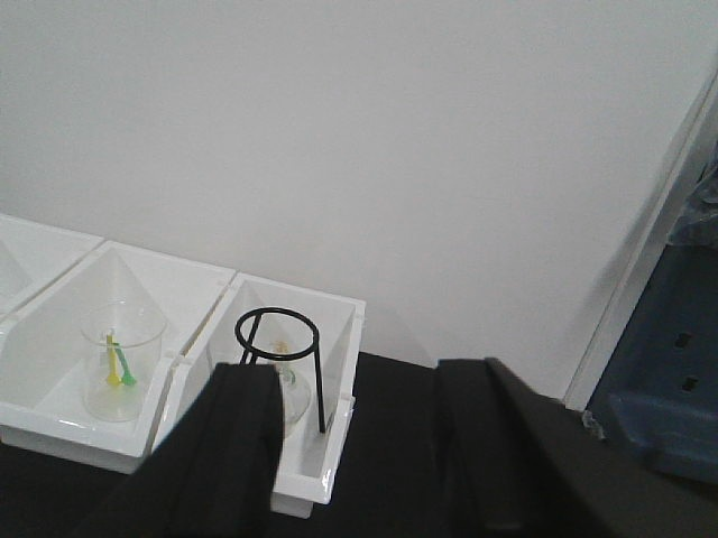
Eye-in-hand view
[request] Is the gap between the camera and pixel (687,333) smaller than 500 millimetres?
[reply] No.
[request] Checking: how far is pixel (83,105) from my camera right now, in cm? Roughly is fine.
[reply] 66 centimetres.
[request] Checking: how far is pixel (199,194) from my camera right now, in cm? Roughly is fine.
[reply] 69 centimetres.
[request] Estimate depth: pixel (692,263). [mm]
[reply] 632 millimetres.
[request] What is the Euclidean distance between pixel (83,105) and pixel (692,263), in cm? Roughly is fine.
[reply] 73 centimetres.
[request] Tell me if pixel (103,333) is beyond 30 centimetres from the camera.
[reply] Yes.
